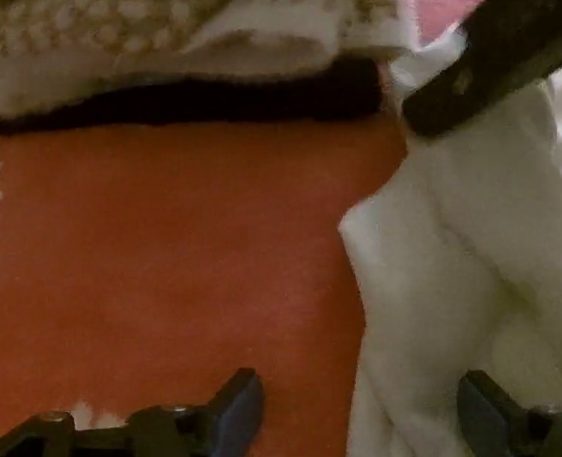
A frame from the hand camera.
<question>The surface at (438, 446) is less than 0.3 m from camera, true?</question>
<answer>Yes</answer>
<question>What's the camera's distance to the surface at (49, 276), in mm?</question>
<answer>182</answer>
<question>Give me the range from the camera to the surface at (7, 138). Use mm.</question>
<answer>231</answer>
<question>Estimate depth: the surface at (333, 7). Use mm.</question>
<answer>196</answer>
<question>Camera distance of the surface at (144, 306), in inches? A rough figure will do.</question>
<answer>7</answer>
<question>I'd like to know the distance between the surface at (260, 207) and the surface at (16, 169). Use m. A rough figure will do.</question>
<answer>0.11</answer>
